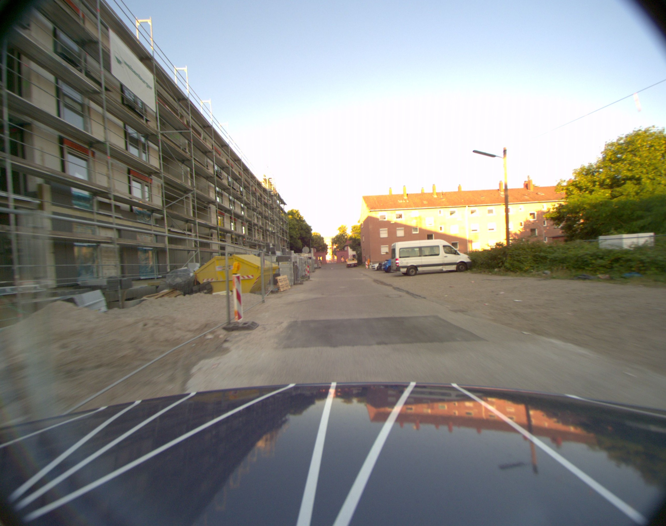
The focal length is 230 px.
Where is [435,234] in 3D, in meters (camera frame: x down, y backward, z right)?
(-5.32, -39.51, 17.17)

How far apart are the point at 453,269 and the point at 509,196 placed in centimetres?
3370

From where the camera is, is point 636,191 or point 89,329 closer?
point 89,329

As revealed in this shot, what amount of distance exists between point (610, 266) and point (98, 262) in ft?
70.2

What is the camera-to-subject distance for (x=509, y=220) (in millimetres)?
39695

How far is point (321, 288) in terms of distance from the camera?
564 inches

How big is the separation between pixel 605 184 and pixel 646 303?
811 inches

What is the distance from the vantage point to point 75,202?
9226mm

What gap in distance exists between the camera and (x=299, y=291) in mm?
13053

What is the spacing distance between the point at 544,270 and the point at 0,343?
19.1 m

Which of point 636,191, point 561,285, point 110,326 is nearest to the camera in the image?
point 110,326

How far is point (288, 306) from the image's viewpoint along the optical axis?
28.9 ft

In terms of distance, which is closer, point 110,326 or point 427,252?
point 110,326

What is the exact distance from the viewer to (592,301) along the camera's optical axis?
6505mm

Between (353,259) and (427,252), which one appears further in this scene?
(353,259)

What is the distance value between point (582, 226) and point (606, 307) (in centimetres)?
1961

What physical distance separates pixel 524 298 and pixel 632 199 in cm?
1636

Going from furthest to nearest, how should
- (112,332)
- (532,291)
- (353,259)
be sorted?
1. (353,259)
2. (532,291)
3. (112,332)

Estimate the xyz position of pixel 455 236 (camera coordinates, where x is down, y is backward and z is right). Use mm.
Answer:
(-4859, -39621, 20499)

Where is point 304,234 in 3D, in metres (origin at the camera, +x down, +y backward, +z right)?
(-9.16, -68.06, -8.81)

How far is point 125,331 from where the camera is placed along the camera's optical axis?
14.8 ft

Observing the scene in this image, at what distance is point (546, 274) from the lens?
37.6ft

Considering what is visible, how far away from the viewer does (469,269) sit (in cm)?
1753
